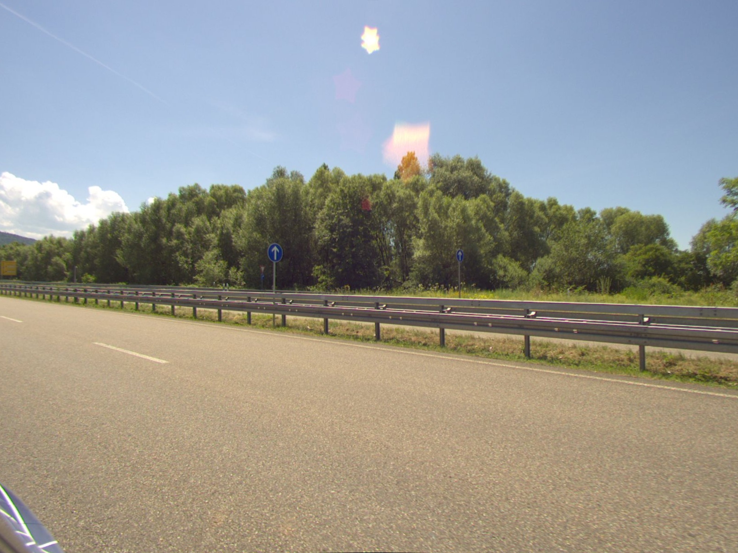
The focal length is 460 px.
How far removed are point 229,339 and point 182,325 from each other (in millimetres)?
4467

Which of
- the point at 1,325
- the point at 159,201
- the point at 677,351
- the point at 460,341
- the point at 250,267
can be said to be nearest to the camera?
the point at 677,351

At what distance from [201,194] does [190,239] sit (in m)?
10.7

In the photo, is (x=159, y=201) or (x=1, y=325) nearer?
(x=1, y=325)

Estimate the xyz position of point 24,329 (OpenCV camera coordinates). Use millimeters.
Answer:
(-10321, 1551, 13948)

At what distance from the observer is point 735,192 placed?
21.5m

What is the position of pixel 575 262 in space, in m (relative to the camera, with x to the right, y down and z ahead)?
(20.03, -1.29, 44.34)

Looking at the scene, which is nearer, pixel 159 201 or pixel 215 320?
pixel 215 320

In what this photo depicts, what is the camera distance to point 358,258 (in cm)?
4327

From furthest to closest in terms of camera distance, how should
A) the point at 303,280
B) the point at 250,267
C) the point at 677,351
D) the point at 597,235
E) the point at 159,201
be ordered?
the point at 159,201
the point at 303,280
the point at 250,267
the point at 597,235
the point at 677,351

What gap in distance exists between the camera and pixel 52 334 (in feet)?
41.3

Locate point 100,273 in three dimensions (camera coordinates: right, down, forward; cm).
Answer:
(-4363, -41, 7544)

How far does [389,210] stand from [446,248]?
16300 millimetres

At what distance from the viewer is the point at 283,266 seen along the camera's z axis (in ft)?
157

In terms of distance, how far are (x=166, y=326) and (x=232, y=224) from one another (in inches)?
1858

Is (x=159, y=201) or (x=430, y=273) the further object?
(x=159, y=201)

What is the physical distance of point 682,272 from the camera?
164ft

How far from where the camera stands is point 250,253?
163 feet

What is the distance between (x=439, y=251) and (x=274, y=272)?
62.4 feet

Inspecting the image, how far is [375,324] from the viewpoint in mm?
13752

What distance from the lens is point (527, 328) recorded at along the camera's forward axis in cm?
854

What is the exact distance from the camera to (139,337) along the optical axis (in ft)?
38.3

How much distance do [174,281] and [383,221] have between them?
31.4 meters
